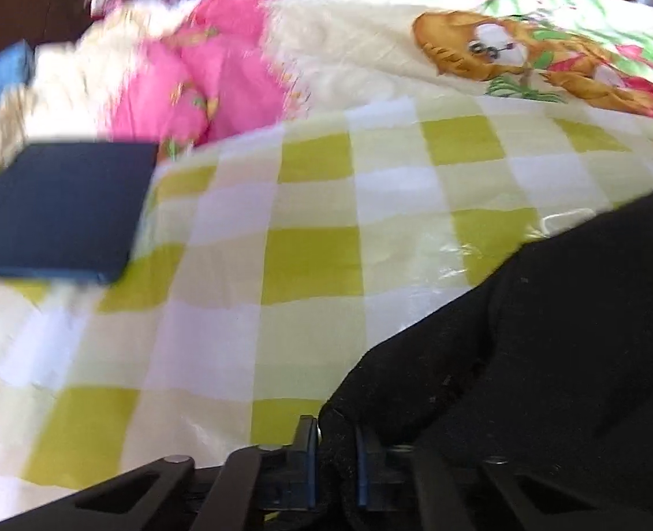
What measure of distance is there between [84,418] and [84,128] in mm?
383

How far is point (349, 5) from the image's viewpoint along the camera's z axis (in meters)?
0.603

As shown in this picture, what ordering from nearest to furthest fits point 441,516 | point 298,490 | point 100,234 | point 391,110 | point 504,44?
1. point 441,516
2. point 298,490
3. point 100,234
4. point 391,110
5. point 504,44

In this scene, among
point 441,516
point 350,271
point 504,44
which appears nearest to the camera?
point 441,516

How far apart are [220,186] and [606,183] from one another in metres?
0.279

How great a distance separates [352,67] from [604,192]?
0.269m

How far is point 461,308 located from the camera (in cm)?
17.6

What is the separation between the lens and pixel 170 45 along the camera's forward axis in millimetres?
547

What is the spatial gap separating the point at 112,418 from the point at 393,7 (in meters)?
0.640

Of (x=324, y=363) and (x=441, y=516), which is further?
(x=324, y=363)

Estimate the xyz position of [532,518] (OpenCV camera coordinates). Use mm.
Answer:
(36, 43, 59)

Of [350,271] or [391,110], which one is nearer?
[350,271]

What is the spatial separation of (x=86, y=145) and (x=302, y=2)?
18.56 inches

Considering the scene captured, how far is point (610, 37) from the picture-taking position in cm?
54.4

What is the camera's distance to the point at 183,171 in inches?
13.84

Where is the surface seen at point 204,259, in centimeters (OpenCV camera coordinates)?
(-7.3, -0.5, 25.4)

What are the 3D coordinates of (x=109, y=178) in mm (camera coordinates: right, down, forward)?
(-191, -82, 346)

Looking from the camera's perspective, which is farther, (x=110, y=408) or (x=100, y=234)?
(x=100, y=234)

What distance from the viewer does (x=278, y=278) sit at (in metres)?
0.234

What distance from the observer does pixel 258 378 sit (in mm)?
188

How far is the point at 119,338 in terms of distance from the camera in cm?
21.4

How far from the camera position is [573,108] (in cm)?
33.2

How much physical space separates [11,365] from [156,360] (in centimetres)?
9.3
